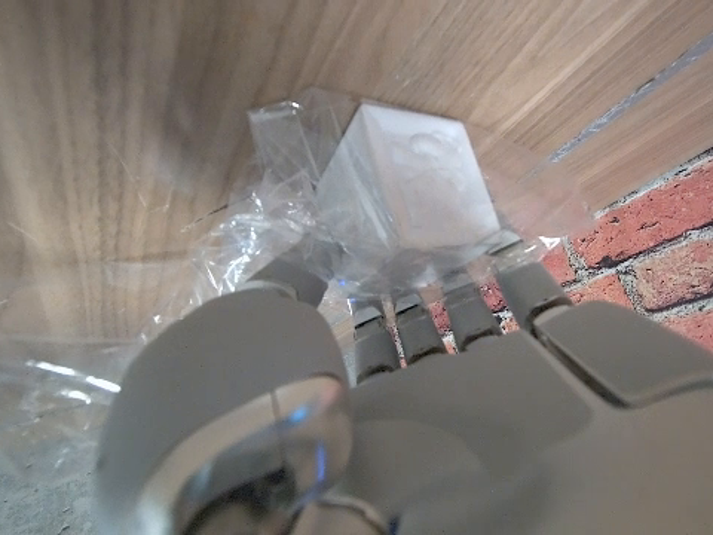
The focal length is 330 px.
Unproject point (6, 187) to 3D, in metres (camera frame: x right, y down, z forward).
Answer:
(-0.101, -0.021, 0.107)

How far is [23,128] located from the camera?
0.093 meters

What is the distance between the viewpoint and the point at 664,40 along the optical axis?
0.471ft

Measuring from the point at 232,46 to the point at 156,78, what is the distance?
0.068ft

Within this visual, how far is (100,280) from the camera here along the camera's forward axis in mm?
166

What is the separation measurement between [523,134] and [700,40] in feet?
0.303

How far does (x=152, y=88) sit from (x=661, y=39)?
20.7 cm

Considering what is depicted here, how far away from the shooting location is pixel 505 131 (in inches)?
6.55

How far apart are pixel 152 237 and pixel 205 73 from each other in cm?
8.1

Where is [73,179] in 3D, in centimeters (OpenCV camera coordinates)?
(-8.6, -2.5, 11.2)

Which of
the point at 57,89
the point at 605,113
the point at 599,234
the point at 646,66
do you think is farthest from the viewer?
the point at 599,234

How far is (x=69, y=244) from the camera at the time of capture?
138mm

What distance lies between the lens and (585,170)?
0.833 feet

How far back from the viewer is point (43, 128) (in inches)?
3.73

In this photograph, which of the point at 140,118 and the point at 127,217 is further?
the point at 127,217

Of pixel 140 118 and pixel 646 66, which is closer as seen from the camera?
pixel 140 118

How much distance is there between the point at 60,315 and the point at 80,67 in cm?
14.6

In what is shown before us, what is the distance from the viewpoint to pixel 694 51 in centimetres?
15.9

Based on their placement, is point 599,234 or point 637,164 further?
point 599,234

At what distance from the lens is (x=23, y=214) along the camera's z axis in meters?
0.118

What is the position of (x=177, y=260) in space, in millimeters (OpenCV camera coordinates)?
(-82, -3, 163)

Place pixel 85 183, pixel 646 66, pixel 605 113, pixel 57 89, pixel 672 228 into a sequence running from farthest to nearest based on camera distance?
1. pixel 672 228
2. pixel 605 113
3. pixel 646 66
4. pixel 85 183
5. pixel 57 89

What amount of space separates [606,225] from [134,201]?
1.603 feet
